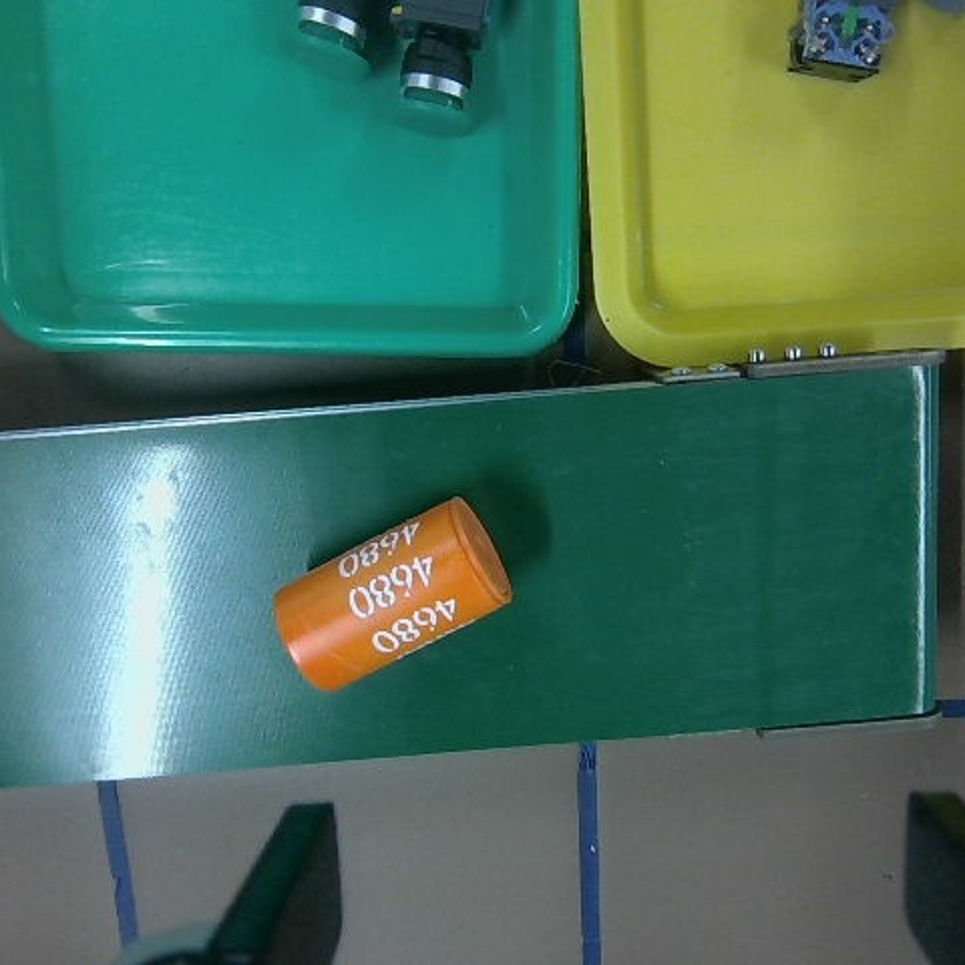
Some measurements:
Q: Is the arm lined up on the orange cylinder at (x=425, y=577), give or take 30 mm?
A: Nope.
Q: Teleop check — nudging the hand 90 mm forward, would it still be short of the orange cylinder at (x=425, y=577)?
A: Yep.
